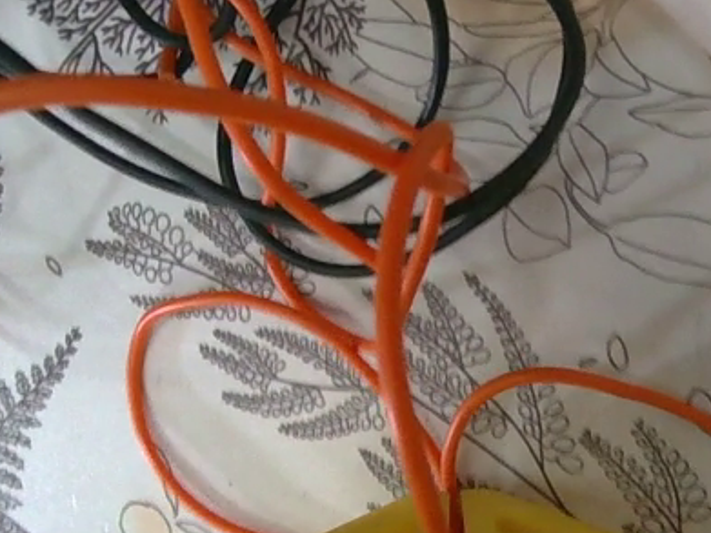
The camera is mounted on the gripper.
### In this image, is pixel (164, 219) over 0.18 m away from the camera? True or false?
false

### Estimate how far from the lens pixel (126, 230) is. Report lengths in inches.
4.1 in

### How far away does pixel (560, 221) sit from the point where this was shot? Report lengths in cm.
8.6 cm

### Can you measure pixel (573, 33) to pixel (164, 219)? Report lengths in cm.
6.0 cm

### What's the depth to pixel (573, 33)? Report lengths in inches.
3.2 in

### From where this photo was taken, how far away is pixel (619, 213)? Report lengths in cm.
8.4 cm

